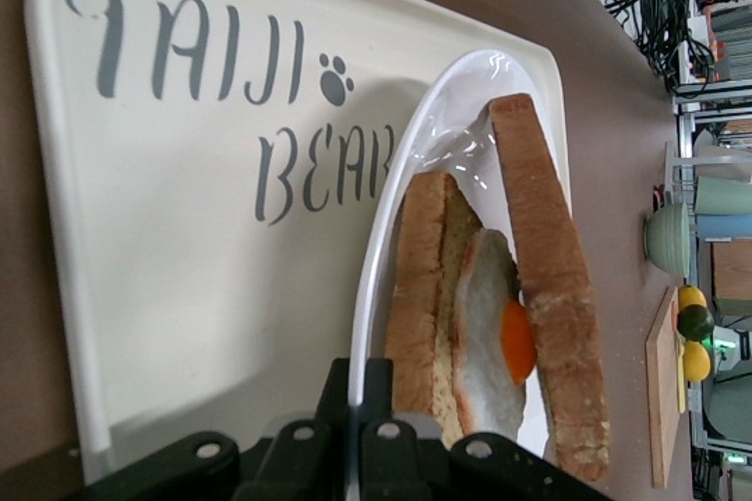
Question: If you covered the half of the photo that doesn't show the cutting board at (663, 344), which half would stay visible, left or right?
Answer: Right.

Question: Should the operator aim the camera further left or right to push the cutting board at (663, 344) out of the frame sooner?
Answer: Left.

